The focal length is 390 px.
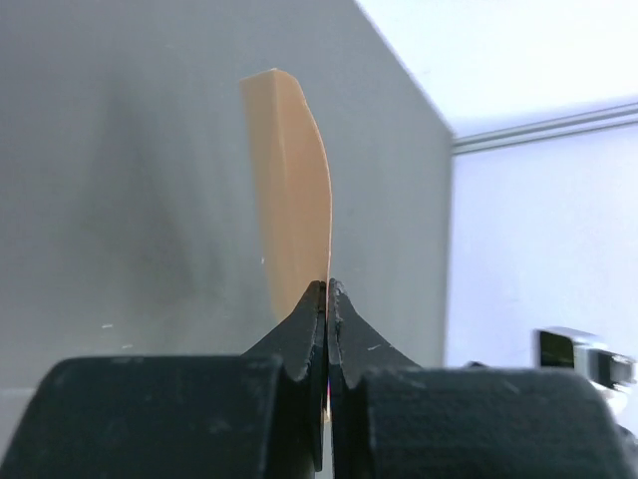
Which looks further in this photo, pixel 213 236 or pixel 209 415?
pixel 213 236

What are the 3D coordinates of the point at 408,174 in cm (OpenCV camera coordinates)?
(14.5, -11.4, 67.4)

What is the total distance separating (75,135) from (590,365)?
38.6 centimetres

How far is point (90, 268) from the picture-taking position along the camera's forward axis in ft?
0.84

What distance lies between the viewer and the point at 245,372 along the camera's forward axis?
33 mm

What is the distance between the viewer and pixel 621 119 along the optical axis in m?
0.71

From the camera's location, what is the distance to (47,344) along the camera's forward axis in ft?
0.77

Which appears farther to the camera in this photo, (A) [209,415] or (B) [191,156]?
(B) [191,156]

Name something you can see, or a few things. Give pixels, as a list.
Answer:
- envelope (292, 199)

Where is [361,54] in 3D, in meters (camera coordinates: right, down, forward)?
(0.055, -0.272, 0.567)

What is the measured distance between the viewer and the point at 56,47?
0.25 metres

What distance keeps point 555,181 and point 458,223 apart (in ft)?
0.67

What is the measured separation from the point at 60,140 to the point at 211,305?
0.17 metres

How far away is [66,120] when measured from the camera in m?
0.25

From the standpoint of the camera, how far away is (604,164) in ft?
2.35

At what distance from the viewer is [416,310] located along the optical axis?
0.67 m

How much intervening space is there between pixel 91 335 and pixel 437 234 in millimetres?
645

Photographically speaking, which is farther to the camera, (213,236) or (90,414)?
(213,236)
